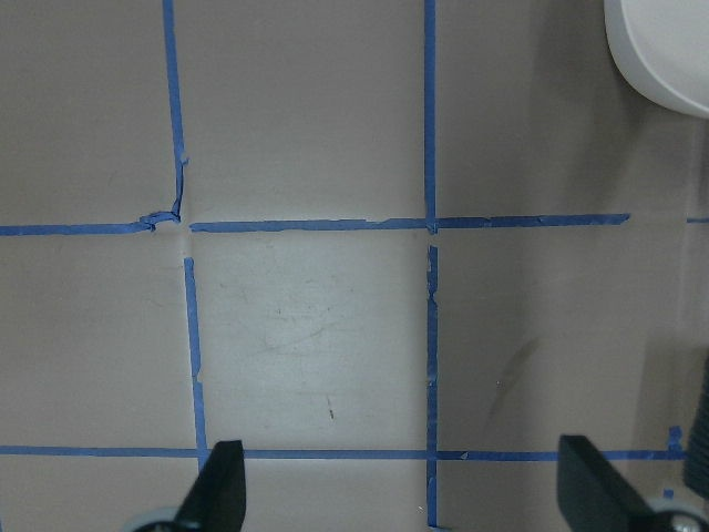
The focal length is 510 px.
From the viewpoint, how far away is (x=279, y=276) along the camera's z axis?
1.650 ft

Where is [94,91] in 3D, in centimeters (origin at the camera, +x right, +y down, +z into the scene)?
(-25.0, -16.4, 48.3)

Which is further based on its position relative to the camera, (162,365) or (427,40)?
(162,365)

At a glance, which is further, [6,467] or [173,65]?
[6,467]

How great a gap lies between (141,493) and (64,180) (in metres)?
0.34

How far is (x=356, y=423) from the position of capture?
0.52 m

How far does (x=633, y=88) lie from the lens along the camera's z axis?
1.501 feet

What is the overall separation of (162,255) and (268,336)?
132mm

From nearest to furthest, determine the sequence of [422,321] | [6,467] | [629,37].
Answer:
1. [629,37]
2. [422,321]
3. [6,467]

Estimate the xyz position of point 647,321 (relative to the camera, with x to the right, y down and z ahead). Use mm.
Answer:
(275, 54, 488)

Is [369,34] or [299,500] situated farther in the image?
[299,500]

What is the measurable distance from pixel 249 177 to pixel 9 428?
376 millimetres

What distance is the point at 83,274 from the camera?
0.51m

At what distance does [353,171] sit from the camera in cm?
48.2

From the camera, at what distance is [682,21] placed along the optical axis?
0.44 m

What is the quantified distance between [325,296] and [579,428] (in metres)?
0.28

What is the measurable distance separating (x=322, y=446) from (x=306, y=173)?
0.28m

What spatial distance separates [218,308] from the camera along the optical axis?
511 millimetres

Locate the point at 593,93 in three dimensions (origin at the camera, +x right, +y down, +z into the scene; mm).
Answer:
(210, -154, 459)

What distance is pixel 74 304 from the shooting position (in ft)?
1.70

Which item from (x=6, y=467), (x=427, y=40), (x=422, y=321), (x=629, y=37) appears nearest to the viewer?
(x=629, y=37)

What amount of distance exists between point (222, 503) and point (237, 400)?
0.43 metres

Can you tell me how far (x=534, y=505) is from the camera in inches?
20.71
